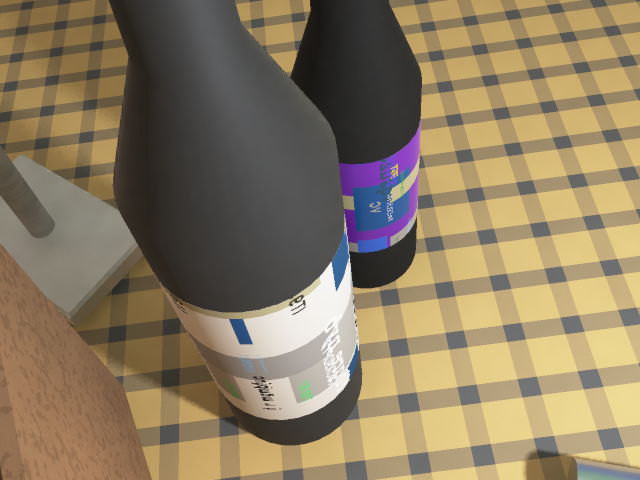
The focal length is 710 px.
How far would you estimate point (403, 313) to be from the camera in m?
0.407

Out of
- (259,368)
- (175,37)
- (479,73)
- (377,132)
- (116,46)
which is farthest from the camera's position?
(116,46)

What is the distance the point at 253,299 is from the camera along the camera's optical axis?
0.240 m

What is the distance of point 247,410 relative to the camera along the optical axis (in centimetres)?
33.7

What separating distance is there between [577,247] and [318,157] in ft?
0.828

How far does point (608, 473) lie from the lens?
32.4cm

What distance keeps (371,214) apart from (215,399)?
0.134m

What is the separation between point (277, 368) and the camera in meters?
0.288

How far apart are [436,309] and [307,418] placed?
10.8 centimetres

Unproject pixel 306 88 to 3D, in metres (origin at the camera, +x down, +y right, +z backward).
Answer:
(-0.065, -0.006, -0.303)

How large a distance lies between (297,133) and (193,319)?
0.089 metres

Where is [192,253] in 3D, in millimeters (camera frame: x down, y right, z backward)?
(4, -39, -216)

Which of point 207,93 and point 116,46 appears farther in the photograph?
point 116,46

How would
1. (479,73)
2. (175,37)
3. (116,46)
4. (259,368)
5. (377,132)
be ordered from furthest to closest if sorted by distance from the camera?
(116,46) > (479,73) > (377,132) > (259,368) > (175,37)

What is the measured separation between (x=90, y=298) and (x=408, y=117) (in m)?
0.222

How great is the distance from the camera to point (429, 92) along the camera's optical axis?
0.500 metres

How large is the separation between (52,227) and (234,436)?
17.9 centimetres

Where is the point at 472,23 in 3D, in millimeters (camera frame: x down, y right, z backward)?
(-164, 115, -535)

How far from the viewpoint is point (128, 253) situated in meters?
0.431

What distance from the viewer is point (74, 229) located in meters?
0.444

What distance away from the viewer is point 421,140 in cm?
47.7

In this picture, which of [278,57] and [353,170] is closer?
[353,170]
